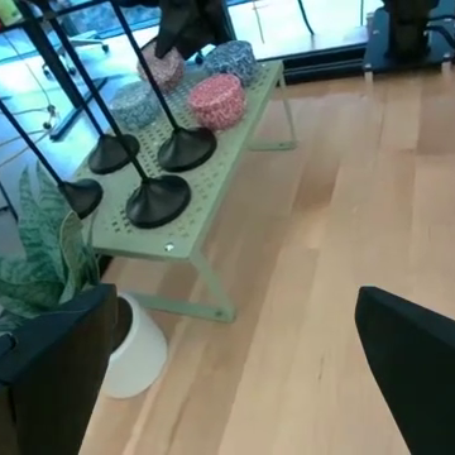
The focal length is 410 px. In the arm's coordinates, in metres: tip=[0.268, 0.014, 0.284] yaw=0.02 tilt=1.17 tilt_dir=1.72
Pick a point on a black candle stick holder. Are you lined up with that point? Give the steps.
Black candle stick holder: at (186, 151)
Going straight down, the gripper lands: below the picture
Gap right in the picture ~ -0.068 m
Gap up in the picture ~ 0.313 m
Picture right, in the arm's axes = (cos(yaw), sin(yaw)) = (cos(0.02), sin(0.02)) = (1.000, 0.020)
Picture up, in the arm's axes = (-sin(yaw), cos(yaw)) = (-0.020, 1.000)
Move = gap right * picture right + gap up * picture up = -0.068 * (1.000, 0.020) + 0.313 * (-0.020, 1.000) = (-0.074, 0.312) m
Target = tip + move = (0.268, 0.014) + (-0.074, 0.312) = (0.194, 0.326) m
Length of the move = sqrt((-0.074)**2 + 0.312**2) = 0.321 m
Lined up (within 0.02 m)? 0.321 >= 0.02, so no
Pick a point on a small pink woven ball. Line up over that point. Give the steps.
Small pink woven ball: at (216, 94)
Going straight down, the gripper lands: below the picture
Gap right in the picture ~ -0.023 m
Gap up in the picture ~ 0.358 m
Picture right, in the arm's axes = (cos(yaw), sin(yaw)) = (cos(0.02), sin(0.02)) = (1.000, 0.020)
Picture up, in the arm's axes = (-sin(yaw), cos(yaw)) = (-0.020, 1.000)
Move = gap right * picture right + gap up * picture up = -0.023 * (1.000, 0.020) + 0.358 * (-0.020, 1.000) = (-0.030, 0.358) m
Target = tip + move = (0.268, 0.014) + (-0.030, 0.358) = (0.238, 0.372) m
Length of the move = sqrt((-0.030)**2 + 0.358**2) = 0.359 m
Lined up before moving (within 0.02 m)? 0.359 >= 0.02, so no
